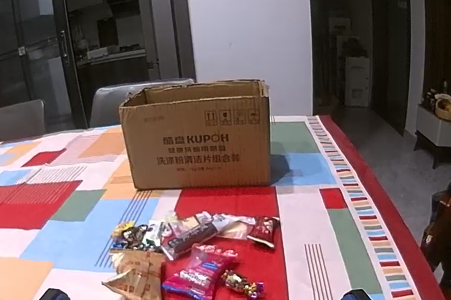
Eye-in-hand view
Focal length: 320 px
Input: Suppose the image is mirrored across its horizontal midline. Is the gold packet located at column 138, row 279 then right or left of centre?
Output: left
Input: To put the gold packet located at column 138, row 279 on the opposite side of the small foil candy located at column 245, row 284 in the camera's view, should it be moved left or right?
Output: right
